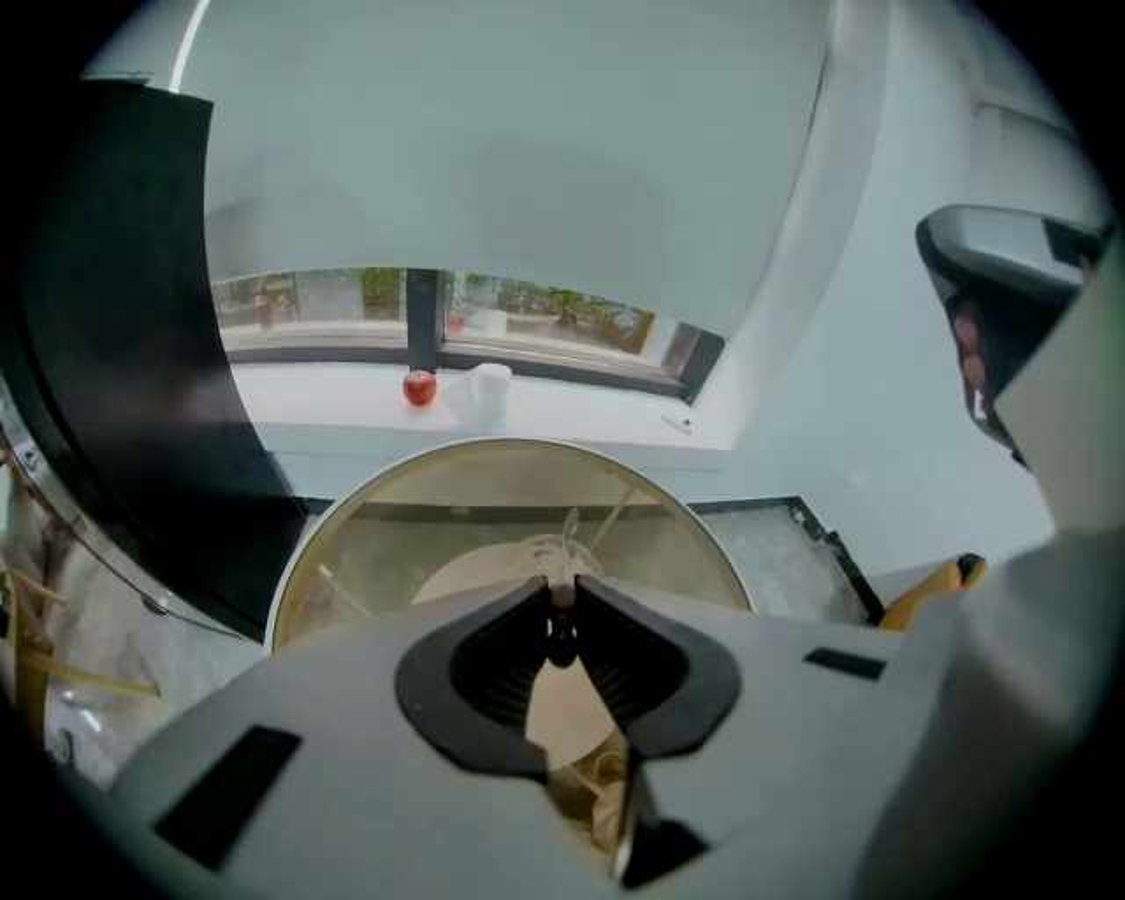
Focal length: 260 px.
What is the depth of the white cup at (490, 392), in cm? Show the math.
True span ~ 12.7 cm
Opposite edges: (490, 362), (490, 419)
Span in the image = 419 - 362 = 57 px
Depth = focal length * true span / span in the image = 260 * 12.7 / 57 = 57.9 cm
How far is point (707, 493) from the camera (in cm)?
92.3
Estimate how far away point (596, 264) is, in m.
0.533
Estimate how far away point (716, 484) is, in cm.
89.6
